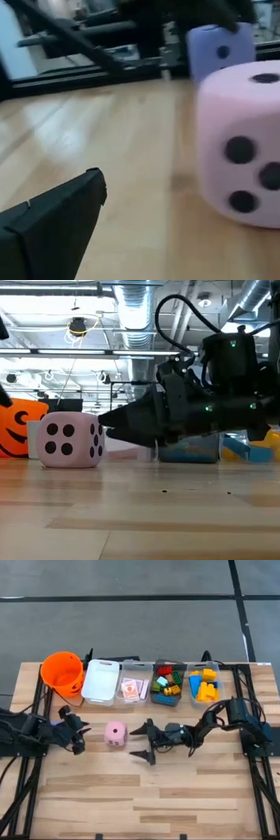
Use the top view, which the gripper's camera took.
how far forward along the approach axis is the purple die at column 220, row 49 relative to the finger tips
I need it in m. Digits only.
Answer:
0.251
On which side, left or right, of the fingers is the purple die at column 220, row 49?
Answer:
right
